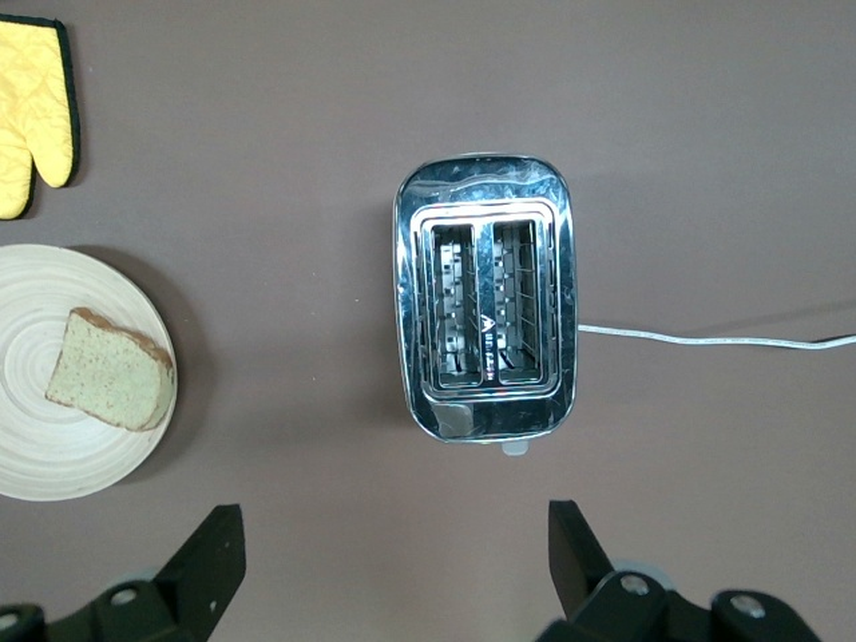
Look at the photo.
In reality, the toaster is 15.5 centimeters wide.
A ruler laid along the toaster would read about 24.5 centimeters.
For the toast, the width is 14.6 centimeters.
Between the toaster and the toast, the one that lies farther from the camera is the toast.
The estimated depth of the plate from the camera is 63.1 centimeters.
Measured point to point, the toast at (114, 371) and the toaster at (490, 313) are 44.4 centimeters apart.
